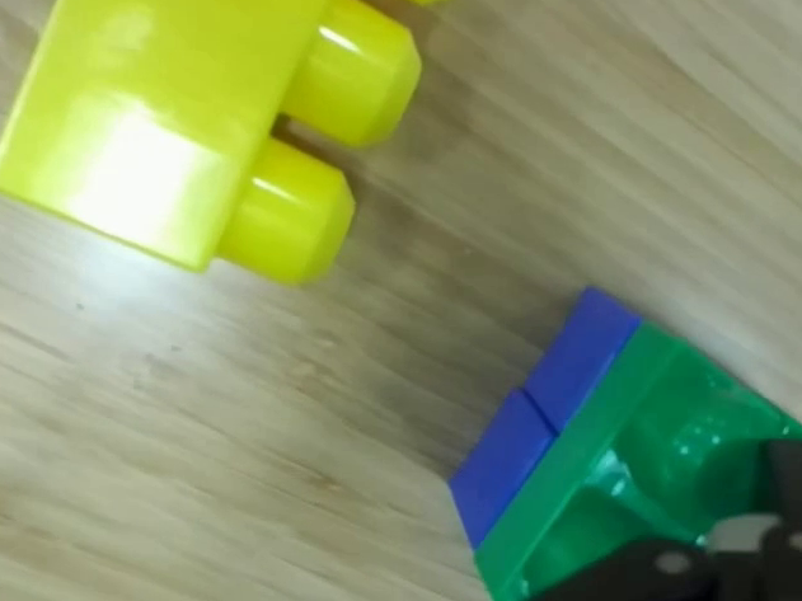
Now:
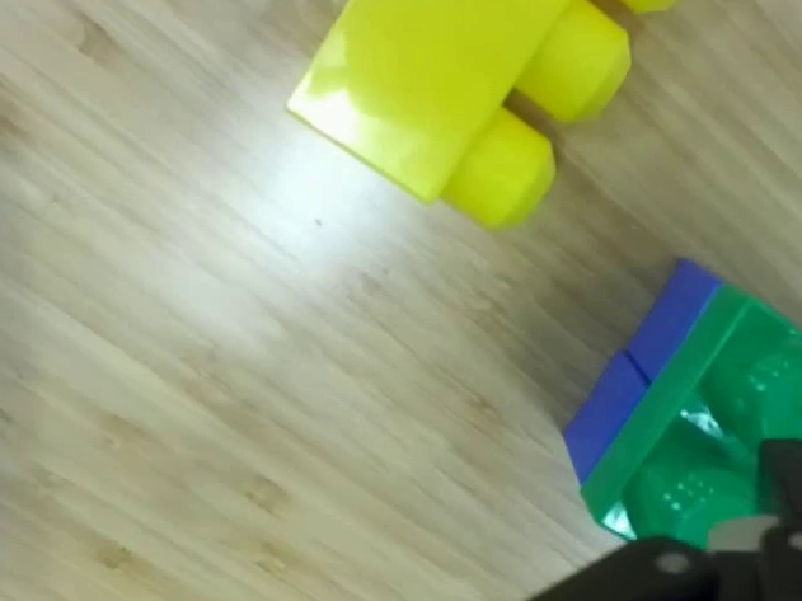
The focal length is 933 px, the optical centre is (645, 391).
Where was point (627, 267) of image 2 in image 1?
[466, 297]
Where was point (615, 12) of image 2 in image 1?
[393, 6]
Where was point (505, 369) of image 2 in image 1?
[345, 435]
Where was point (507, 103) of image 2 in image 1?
[277, 132]
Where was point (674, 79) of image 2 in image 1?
[481, 75]
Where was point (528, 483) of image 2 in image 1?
[397, 557]
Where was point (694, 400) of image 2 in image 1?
moved
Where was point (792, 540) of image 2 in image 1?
on the gripper
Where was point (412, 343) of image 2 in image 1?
[227, 426]
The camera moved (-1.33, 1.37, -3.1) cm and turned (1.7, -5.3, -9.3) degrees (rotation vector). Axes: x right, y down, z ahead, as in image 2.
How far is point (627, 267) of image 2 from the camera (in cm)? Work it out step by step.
Same point in image 1: (466, 297)
Lens distortion: small
With the camera's turn undone = (466, 297) rotated by (-1.7, 5.3, 9.3) degrees = (569, 305)
Parallax in x = 569 − 627 = -58 px
Pixels from centre = 569 − 645 = -76 px
Depth = (focal length × move right − pixels from centre × move ahead) / parallax = (933 × (-1.33) − (-76) × (-3.1)) / (-58) = (-1240.89 − 235.6) / (-58) = -1476.49 / (-58) = 25.5 cm
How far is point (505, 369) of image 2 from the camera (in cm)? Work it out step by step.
Same point in image 1: (345, 435)
Lens distortion: small
With the camera's turn undone = (345, 435) rotated by (-1.7, 5.3, 9.3) degrees = (432, 420)
Parallax in x = 432 − 505 = -73 px
Pixels from centre = 432 − 645 = -213 px
Depth = (focal length × move right − pixels from centre × move ahead) / parallax = (933 × (-1.33) − (-213) × (-3.1)) / (-73) = (-1240.89 − 660.3) / (-73) = -1901.19 / (-73) = 26.0 cm
